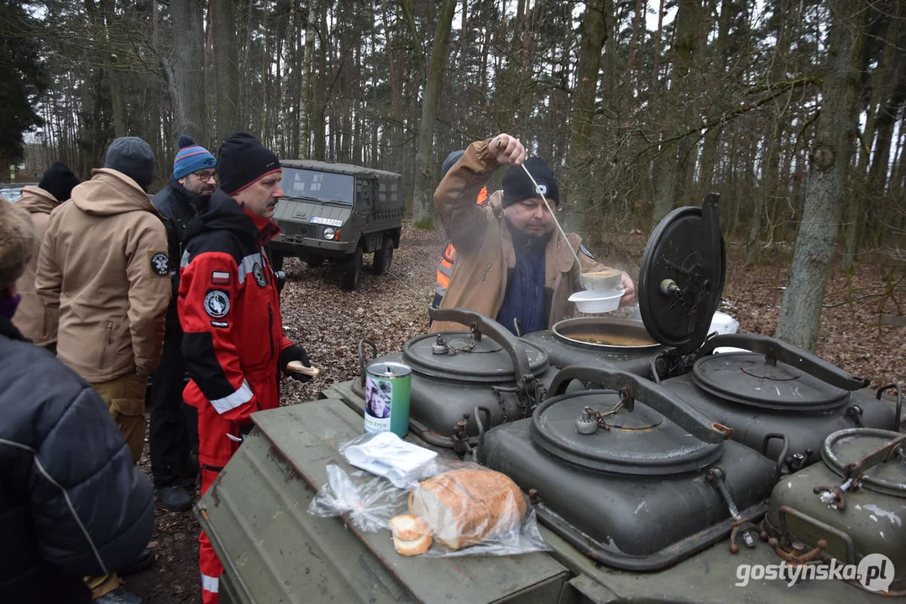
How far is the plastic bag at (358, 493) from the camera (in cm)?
164.8
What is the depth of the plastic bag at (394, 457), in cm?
178.9
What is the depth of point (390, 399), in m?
1.992
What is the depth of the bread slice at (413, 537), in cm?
146.6
